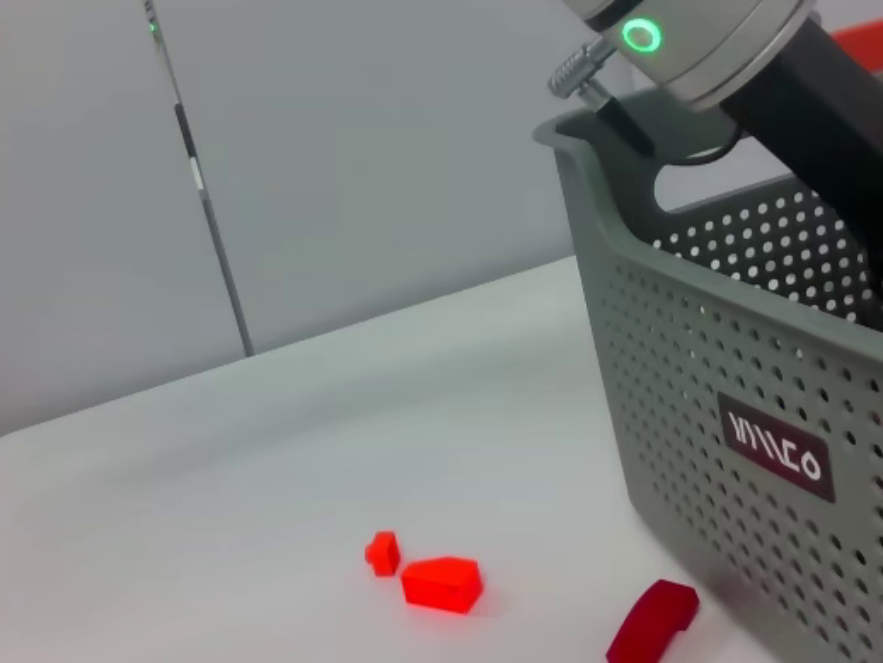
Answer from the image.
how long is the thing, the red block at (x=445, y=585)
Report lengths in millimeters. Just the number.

37

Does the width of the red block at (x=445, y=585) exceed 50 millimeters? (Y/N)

N

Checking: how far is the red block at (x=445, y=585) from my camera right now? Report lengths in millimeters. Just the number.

480

